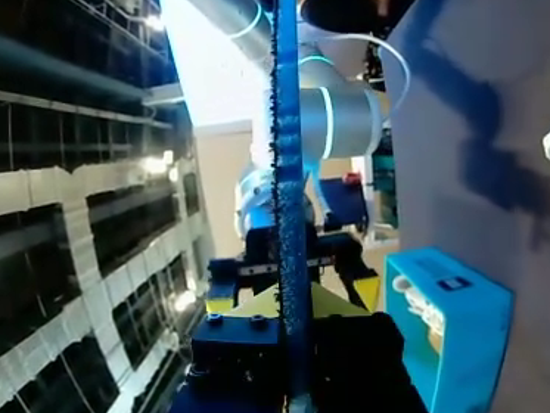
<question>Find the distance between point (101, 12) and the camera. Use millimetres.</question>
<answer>4337 mm from the camera.</answer>
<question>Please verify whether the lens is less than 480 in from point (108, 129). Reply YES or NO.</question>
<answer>YES</answer>
